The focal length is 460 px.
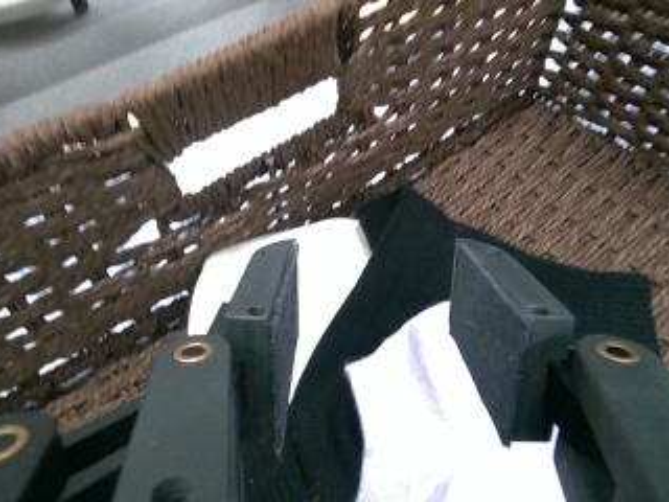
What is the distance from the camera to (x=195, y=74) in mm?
147

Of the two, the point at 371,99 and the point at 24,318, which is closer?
the point at 24,318

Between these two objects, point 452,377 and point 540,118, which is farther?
point 540,118

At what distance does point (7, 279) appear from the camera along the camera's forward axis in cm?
15.1

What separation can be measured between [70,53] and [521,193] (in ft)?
5.266

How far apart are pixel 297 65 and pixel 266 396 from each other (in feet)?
0.432

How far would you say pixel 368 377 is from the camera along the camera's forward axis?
165mm

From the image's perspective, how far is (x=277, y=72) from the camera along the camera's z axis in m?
0.165

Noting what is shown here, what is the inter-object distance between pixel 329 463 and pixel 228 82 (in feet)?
0.468

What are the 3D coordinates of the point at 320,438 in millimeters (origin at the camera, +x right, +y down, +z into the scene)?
(-5, 72, 173)

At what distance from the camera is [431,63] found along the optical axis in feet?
0.693

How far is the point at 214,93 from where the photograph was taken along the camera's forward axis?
6.07 inches

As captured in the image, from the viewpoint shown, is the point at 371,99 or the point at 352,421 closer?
the point at 352,421

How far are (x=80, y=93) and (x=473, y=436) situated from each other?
1.490m

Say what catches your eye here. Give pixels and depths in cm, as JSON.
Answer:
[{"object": "black cloth", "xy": [398, 245], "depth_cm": 17.6}, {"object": "white cloth", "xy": [335, 245], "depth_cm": 21.2}, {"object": "pale lilac cloth", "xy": [440, 419], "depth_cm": 15.4}]

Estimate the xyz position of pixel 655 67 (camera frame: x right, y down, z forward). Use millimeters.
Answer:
(158, -90, 224)

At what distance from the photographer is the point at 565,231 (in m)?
0.235

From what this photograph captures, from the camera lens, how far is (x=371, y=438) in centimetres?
15.2
